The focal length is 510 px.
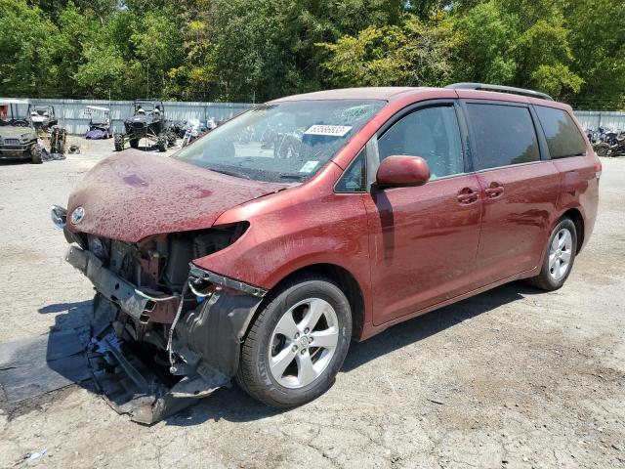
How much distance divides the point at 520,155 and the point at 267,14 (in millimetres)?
36814

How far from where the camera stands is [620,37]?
3409 cm

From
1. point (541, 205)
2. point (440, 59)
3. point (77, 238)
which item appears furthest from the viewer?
point (440, 59)

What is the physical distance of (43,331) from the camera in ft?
13.0

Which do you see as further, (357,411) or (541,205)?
(541,205)

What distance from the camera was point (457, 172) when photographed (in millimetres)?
3816

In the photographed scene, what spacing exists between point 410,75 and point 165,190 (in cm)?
2999

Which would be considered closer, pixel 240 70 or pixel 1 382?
pixel 1 382

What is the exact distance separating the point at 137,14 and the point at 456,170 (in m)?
48.7

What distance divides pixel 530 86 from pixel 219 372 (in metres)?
35.5

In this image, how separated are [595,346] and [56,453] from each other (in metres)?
3.84

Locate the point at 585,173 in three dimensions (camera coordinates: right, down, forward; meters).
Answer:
(2.74, -0.61, 5.09)

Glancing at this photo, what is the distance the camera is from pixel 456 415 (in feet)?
9.93

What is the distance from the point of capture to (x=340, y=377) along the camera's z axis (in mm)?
3420

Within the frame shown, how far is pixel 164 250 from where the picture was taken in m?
2.87

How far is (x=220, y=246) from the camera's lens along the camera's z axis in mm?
2816

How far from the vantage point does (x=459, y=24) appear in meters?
32.5

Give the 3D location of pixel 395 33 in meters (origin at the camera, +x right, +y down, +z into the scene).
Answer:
(5.20, -12.49, 31.58)

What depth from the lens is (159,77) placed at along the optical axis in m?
42.0

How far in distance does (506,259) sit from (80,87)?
150 feet

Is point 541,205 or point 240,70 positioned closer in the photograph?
point 541,205

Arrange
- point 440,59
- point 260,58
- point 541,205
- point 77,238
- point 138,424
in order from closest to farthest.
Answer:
point 138,424, point 77,238, point 541,205, point 440,59, point 260,58

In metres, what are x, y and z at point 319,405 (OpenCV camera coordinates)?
(0.04, 1.04, 3.07)
